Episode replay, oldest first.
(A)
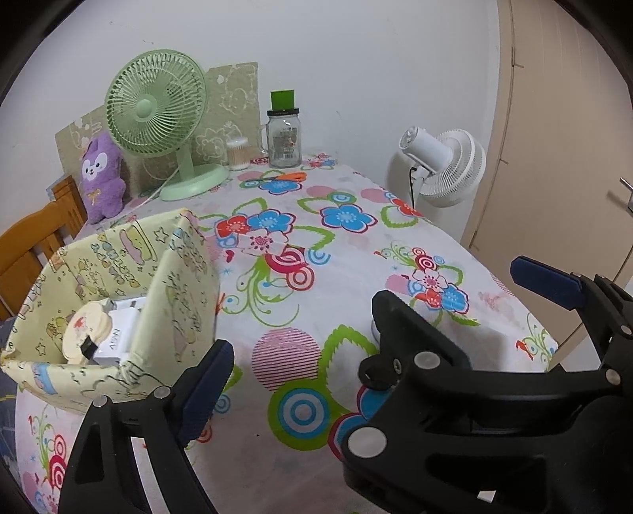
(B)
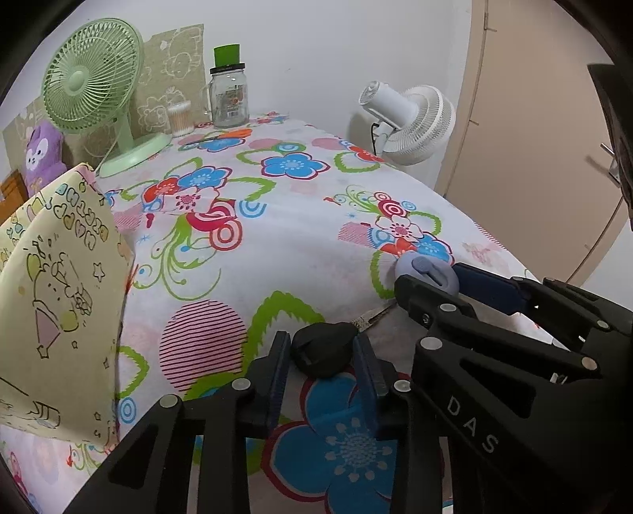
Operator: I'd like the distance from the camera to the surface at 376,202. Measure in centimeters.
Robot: 22.2 cm
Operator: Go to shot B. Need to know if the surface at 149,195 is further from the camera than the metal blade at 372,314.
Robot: Yes
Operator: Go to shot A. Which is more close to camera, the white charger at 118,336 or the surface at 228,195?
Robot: The white charger at 118,336
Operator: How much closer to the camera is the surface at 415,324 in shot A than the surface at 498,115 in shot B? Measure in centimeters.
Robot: 55.5 cm
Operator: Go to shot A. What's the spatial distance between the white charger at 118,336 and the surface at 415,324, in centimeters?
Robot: 22.7 cm
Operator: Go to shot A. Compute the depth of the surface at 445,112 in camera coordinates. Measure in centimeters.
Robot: 68.9 cm
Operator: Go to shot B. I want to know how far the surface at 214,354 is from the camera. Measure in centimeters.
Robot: 12.2 cm
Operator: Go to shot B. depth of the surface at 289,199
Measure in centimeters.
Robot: 21.8 cm
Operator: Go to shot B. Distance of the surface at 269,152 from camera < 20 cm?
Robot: No
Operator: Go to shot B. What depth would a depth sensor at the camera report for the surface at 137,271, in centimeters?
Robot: 15.6 cm
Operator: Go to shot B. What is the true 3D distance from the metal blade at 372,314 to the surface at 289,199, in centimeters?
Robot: 13.6 cm
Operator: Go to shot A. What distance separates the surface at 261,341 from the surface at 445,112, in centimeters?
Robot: 100.4 cm
